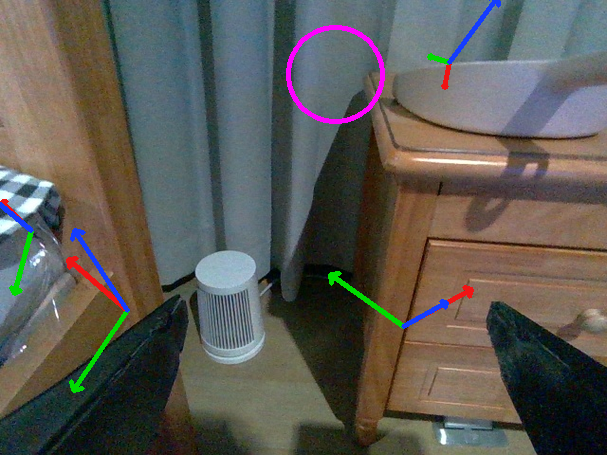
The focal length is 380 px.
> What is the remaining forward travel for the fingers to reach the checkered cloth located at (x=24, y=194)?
6.8 in
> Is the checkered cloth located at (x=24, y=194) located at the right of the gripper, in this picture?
No
